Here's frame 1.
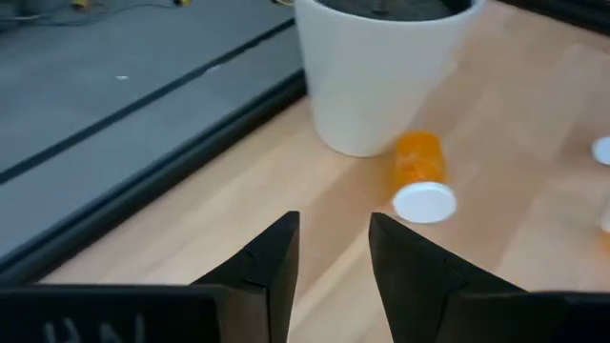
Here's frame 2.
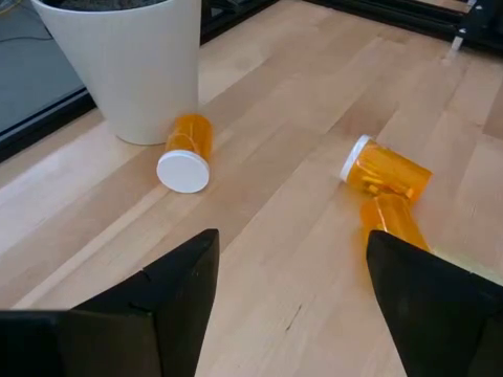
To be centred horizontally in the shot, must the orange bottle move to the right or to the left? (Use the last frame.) left
